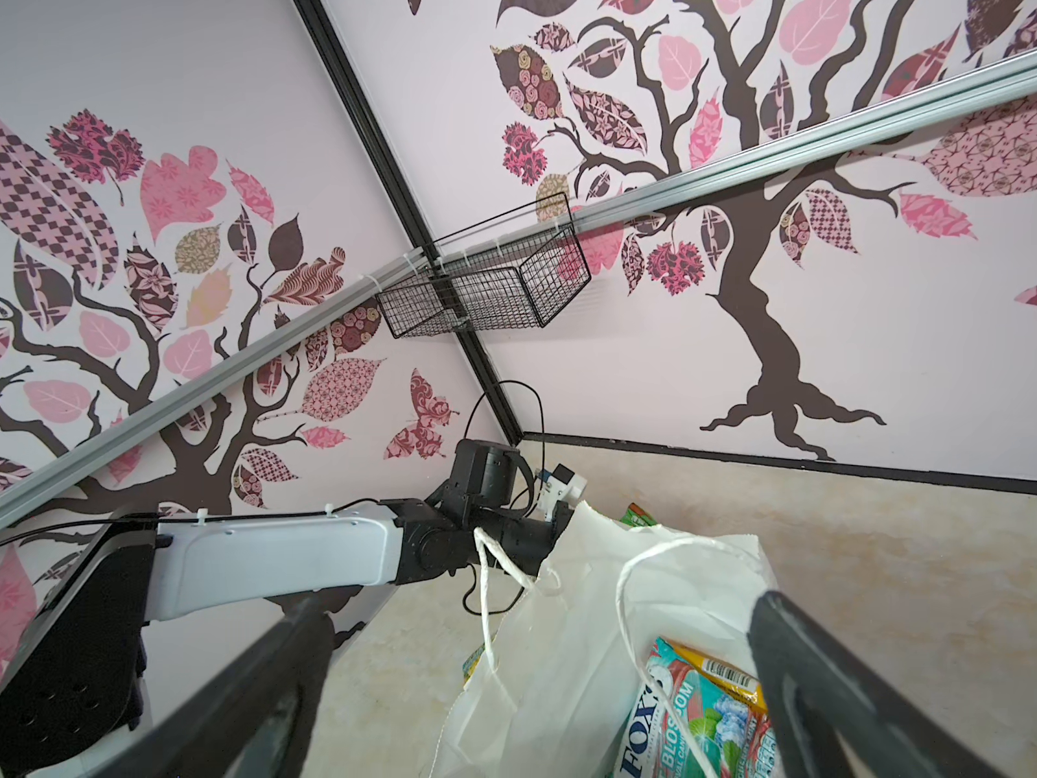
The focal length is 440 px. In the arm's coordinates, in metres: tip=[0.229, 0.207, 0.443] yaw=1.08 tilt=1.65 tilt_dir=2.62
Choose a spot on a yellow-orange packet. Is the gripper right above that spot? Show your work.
Yellow-orange packet: pixel (722, 673)
Going straight down, the gripper lands: below the image
Offset right in the image ≈ 0.042 m
Offset up in the image ≈ 0.194 m
Image right, in the arm's axes = (cos(yaw), sin(yaw)) = (cos(1.08), sin(1.08)) = (0.471, 0.882)
Image up, in the arm's axes = (-sin(yaw), cos(yaw)) = (-0.882, 0.471)
Move = offset right · image right + offset up · image up = 0.042 · (0.471, 0.882) + 0.194 · (-0.882, 0.471) = (-0.151, 0.128) m
New position = tip + move = (0.229, 0.207) + (-0.151, 0.128) = (0.078, 0.335) m
Distance to move = √((-0.151)² + 0.128²) = 0.198 m
Lined up (within 0.02 m)? 0.198 ≥ 0.02, so no
